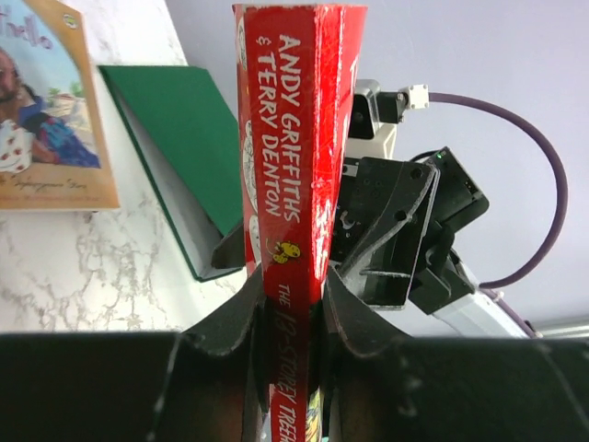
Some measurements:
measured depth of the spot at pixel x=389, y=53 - 633 mm
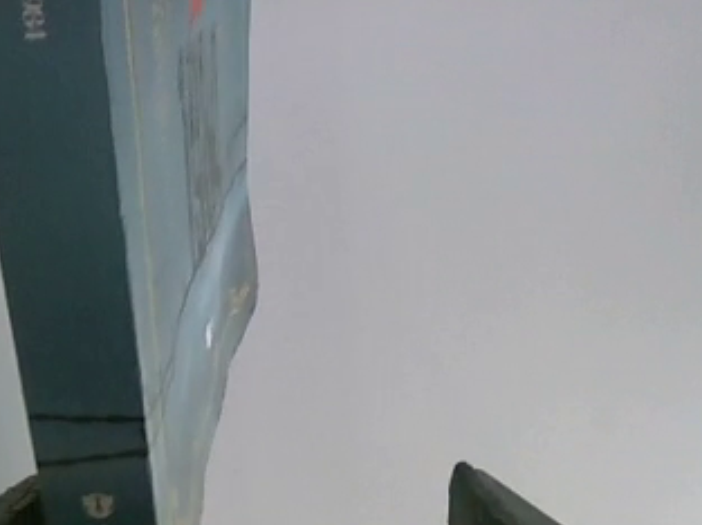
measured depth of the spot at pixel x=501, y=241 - 927 mm
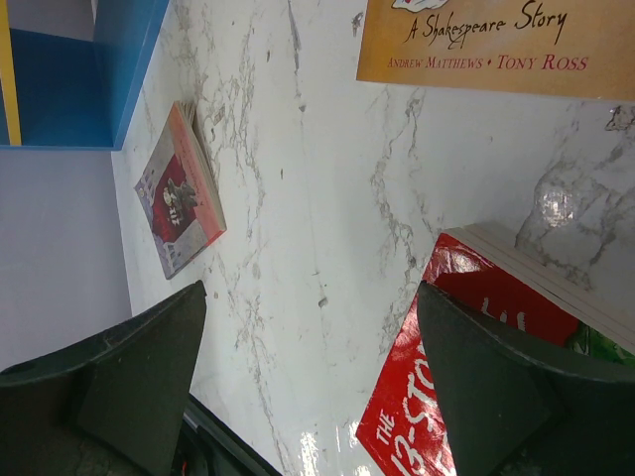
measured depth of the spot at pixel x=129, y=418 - 88 mm
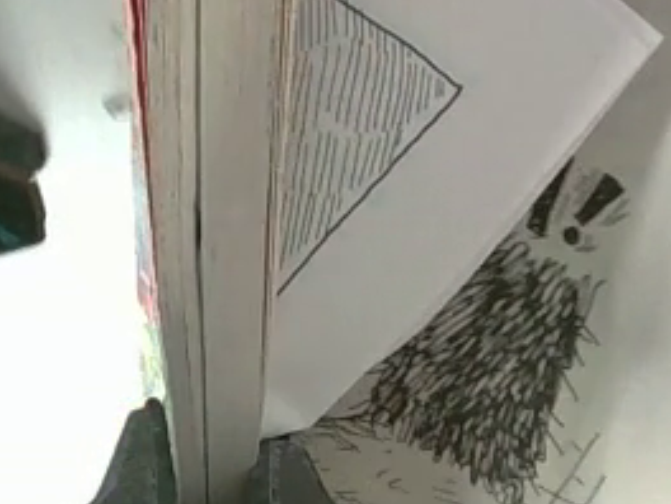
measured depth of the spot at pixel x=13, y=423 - 309 mm
